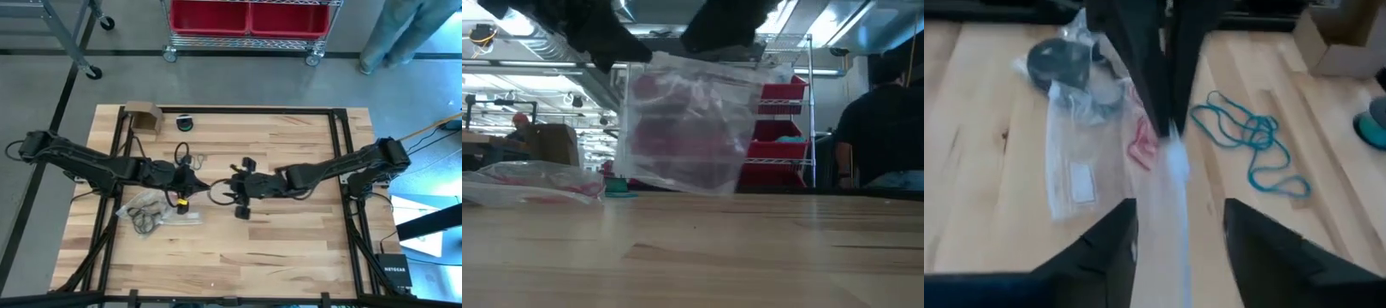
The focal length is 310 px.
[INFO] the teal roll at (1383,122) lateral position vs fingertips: right by 10.7 in
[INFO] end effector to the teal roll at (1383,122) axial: 11.0 in
